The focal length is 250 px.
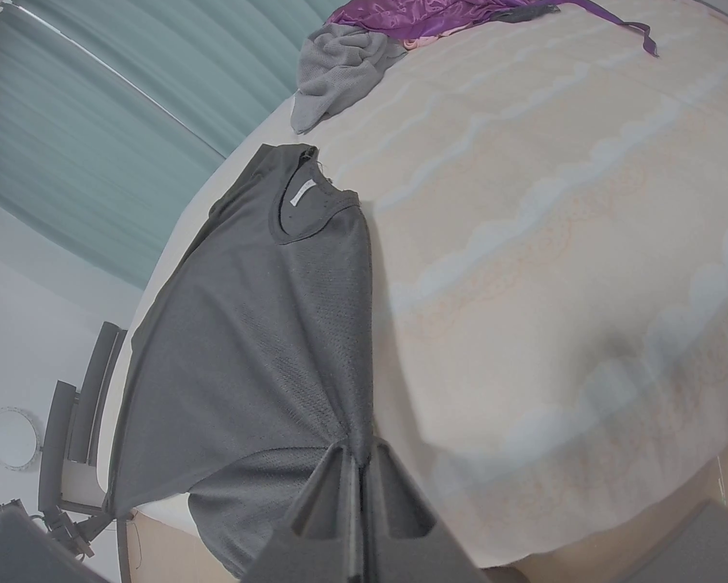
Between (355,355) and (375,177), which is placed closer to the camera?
(355,355)

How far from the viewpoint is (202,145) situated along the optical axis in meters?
1.302

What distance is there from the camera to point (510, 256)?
98 millimetres

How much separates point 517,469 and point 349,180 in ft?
0.710

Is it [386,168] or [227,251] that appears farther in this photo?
[227,251]

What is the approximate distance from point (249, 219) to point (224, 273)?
3.35 inches

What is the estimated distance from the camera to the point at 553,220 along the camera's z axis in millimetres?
93

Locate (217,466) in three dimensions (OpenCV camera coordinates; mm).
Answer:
(-94, 110, 122)

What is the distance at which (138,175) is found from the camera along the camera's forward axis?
50.16 inches

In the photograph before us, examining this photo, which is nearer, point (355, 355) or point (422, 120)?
point (355, 355)

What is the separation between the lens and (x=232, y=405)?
14.1 centimetres

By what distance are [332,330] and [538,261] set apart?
0.095 meters

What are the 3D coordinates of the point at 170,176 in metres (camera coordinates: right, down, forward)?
(-1.313, -0.817, 1.366)

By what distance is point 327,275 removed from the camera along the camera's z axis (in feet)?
0.451

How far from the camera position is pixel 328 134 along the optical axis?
29.9cm

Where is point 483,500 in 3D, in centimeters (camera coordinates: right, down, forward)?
(4.1, 6.8, 6.2)

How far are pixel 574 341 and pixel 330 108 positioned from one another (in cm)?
39.8

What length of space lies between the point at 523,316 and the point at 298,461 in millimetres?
114

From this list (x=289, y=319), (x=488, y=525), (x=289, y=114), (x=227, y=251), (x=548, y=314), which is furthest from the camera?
(x=289, y=114)

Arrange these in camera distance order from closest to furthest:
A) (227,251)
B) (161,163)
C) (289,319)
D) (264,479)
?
1. (264,479)
2. (289,319)
3. (227,251)
4. (161,163)

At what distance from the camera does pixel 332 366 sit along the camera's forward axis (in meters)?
0.107

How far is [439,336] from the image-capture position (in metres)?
0.100

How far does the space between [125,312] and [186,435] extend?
2563 mm
